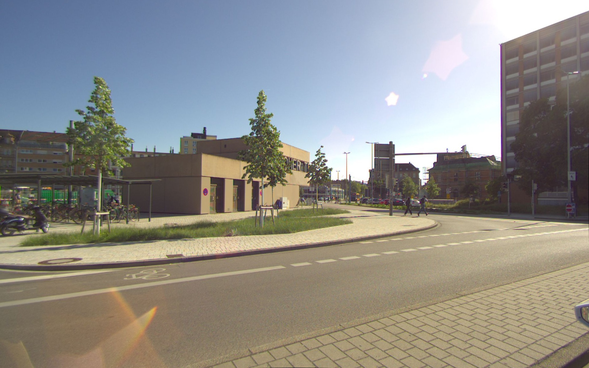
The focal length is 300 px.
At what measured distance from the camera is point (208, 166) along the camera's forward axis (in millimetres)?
23993

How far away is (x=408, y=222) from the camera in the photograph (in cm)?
1566

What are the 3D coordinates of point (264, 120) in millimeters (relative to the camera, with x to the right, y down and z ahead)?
(-1455, -2816, 13500)

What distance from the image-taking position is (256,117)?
13.8 m

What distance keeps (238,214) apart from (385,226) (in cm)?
1261

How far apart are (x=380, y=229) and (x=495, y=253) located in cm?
506

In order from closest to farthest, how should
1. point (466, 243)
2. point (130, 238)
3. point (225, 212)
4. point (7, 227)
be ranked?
point (466, 243) → point (130, 238) → point (7, 227) → point (225, 212)

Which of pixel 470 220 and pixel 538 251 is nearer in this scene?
pixel 538 251

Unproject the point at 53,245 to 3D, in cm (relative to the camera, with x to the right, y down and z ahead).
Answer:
(-726, 170, 902)

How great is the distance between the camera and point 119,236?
10521 millimetres

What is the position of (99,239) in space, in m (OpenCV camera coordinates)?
(-6.79, 1.75, 10.37)

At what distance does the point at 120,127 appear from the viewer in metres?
11.4

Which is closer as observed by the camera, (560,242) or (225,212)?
(560,242)

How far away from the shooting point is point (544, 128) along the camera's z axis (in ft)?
138

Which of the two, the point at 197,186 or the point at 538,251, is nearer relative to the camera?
the point at 538,251

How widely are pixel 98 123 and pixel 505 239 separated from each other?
14970 mm

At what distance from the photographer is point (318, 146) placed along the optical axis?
1051 inches

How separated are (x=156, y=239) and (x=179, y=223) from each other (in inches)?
271

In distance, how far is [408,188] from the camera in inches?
2991

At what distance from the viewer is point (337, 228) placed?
43.3 feet

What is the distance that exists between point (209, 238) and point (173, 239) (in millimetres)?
1149

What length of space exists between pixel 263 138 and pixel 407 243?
794cm

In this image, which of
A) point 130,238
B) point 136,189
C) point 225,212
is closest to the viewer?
point 130,238
